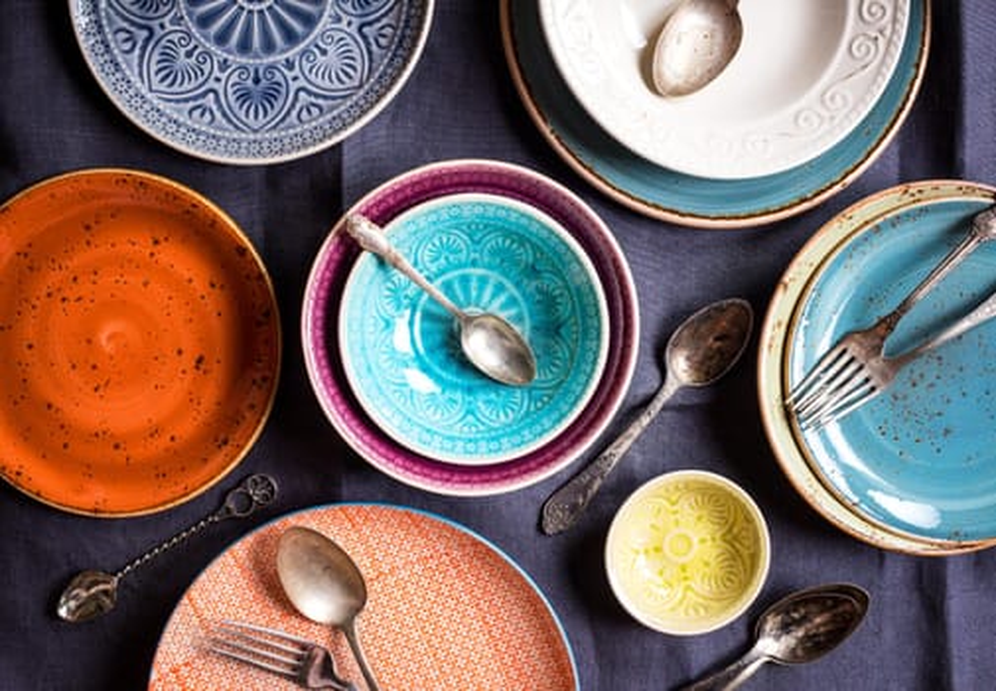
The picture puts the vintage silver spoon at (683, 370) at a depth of 88.1 centimetres.
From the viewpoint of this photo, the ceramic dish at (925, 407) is 88.3 centimetres away.
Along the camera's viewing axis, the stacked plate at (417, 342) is 86.5 centimetres out.
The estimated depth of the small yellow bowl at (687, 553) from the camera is 89.2 centimetres.
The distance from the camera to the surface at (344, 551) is 87.5 centimetres.
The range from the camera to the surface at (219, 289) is 87.9 centimetres.
